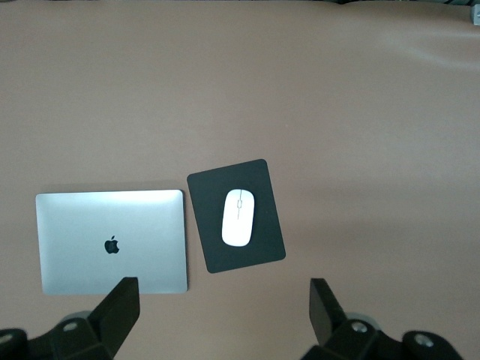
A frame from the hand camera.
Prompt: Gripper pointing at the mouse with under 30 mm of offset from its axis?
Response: no

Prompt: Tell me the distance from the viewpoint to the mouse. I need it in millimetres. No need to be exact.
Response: 567 mm

